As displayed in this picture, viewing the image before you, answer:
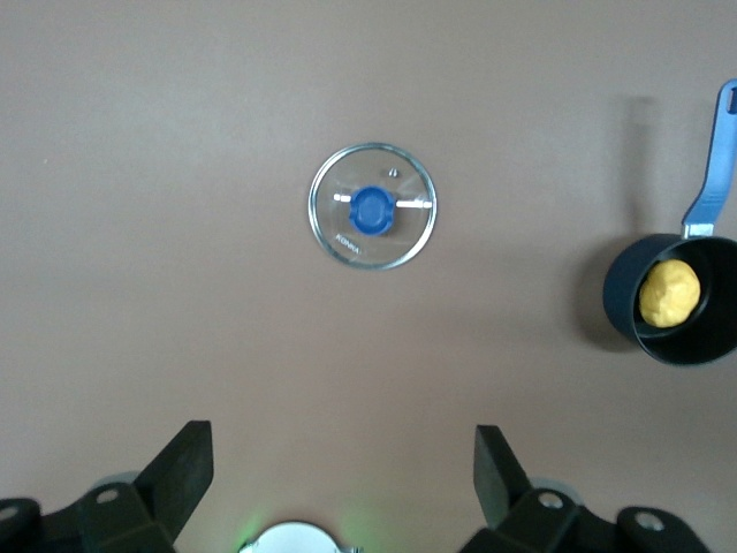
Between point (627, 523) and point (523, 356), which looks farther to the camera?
point (523, 356)

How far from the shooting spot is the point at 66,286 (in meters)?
0.637

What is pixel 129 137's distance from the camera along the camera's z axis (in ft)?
1.943

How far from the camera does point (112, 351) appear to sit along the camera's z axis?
0.658 metres

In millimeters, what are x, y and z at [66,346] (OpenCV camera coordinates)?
(-454, 96, 656)

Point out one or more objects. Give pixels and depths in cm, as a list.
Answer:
- lid (373,206): 55.8 cm
- pot (633,302): 56.2 cm
- potato (668,289): 57.0 cm

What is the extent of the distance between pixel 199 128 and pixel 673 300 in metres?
0.659

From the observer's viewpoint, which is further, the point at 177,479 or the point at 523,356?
the point at 523,356

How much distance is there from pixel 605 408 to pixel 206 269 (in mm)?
628

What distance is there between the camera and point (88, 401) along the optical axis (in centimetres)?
67.5

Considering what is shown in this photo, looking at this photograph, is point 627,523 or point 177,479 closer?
point 627,523

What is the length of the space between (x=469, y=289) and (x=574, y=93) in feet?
0.959

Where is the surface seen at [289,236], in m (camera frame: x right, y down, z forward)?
(-0.115, -0.062, 0.621)

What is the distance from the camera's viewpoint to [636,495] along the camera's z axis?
708mm

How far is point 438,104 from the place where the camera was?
58.3 centimetres

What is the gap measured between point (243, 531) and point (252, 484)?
3.58 inches

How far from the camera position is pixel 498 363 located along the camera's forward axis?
2.169ft

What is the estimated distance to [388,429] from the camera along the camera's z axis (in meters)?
0.684
